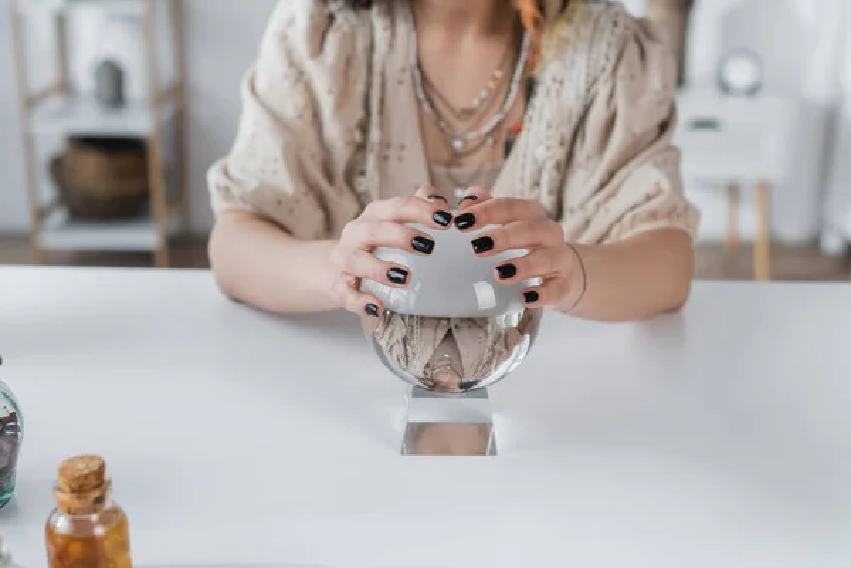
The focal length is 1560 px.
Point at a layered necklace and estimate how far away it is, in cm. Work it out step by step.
Position in the image: (477, 104)
Edge pixels: (414, 93), (512, 105)
Size in pixels = √((512 − 414)² + (105 − 93)²) = 99 px
Real size ≈ 11.1 cm
Distance = focal length × real size ÷ size in pixels = 1560 × 11.1 ÷ 99 = 174.9 cm
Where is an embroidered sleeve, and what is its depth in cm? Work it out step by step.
Position in the image: (629, 146)
Edge pixels: (614, 240), (643, 22)
Size in pixels = √((643 − 614)² + (240 − 22)²) = 220 px
Real size ≈ 23.5 cm
Distance = focal length × real size ÷ size in pixels = 1560 × 23.5 ÷ 220 = 166.6 cm
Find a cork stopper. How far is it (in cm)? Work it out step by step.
Position in the image: (82, 484)
Edge pixels: (73, 514), (91, 456)
Size in pixels = √((91 − 73)² + (514 − 456)²) = 61 px
Real size ≈ 4.0 cm
Distance = focal length × real size ÷ size in pixels = 1560 × 4.0 ÷ 61 = 102.3 cm
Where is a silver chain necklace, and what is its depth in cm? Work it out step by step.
Position in the image: (444, 124)
Edge pixels: (413, 78), (512, 105)
Size in pixels = √((512 − 413)² + (105 − 78)²) = 103 px
Real size ≈ 11.6 cm
Distance = focal length × real size ÷ size in pixels = 1560 × 11.6 ÷ 103 = 175.7 cm
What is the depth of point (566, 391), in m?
1.330
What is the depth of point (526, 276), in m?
1.200
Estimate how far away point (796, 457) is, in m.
1.223
